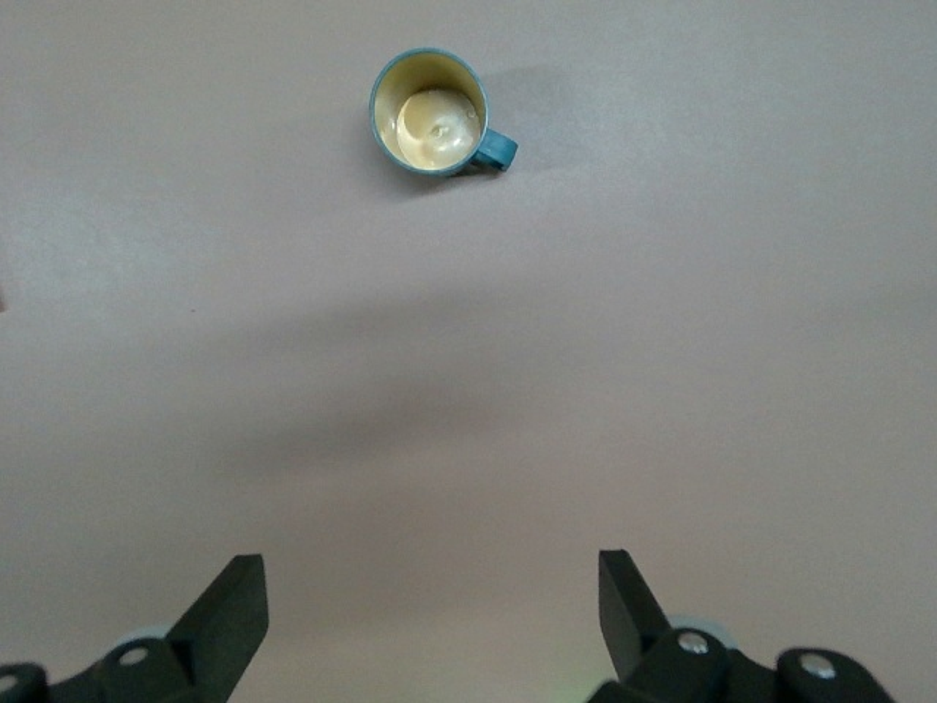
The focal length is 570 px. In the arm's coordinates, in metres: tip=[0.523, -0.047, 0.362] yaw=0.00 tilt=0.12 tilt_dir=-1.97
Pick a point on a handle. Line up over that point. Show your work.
Handle: pixel (495, 153)
Spot straight below the gripper: (474, 329)
Offset right in the picture ≈ 0.020 m
Offset up in the picture ≈ 0.149 m
Picture right, in the arm's axes = (cos(yaw), sin(yaw)) = (cos(0.00), sin(0.00)) = (1.000, 0.000)
Picture up, in the arm's axes = (-sin(yaw), cos(yaw)) = (0.000, 1.000)
Move = offset right × picture right + offset up × picture up = 0.020 × (1.000, 0.000) + 0.149 × (0.000, 1.000) = (0.020, 0.149) m
New position = tip + move = (0.523, -0.047) + (0.020, 0.149) = (0.543, 0.102) m
Distance to move = √(0.020² + 0.149²) = 0.150 m
Lined up before moving (within 0.02 m)? 0.150 ≥ 0.02, so no
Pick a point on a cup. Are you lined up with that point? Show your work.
Cup: pixel (428, 95)
Spot straight below the gripper: (474, 329)
Offset right in the picture ≈ -0.035 m
Offset up in the picture ≈ 0.198 m
Picture right, in the arm's axes = (cos(yaw), sin(yaw)) = (cos(0.00), sin(0.00)) = (1.000, 0.000)
Picture up, in the arm's axes = (-sin(yaw), cos(yaw)) = (0.000, 1.000)
Move = offset right × picture right + offset up × picture up = -0.035 × (1.000, 0.000) + 0.198 × (0.000, 1.000) = (-0.035, 0.198) m
New position = tip + move = (0.523, -0.047) + (-0.035, 0.198) = (0.488, 0.151) m
Distance to move = √((-0.035)² + 0.198²) = 0.201 m
Lined up (within 0.02 m)? 0.201 ≥ 0.02, so no
